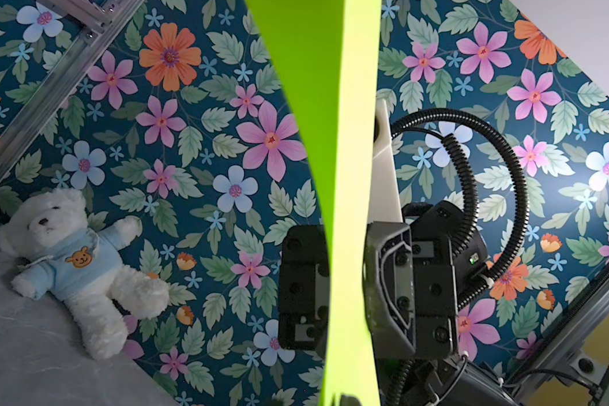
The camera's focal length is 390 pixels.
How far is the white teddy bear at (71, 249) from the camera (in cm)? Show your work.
Actual size ~ 29.7 cm
Opposite edges: (21, 206), (150, 317)
Size in pixels = sqrt((150 - 21)**2 + (317 - 206)**2) = 170 px
Depth = focal length * actual size / size in pixels = 390 * 29.7 / 170 = 68.1 cm
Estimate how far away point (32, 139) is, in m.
0.772
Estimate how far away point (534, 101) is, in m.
0.726
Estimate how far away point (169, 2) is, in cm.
74.4
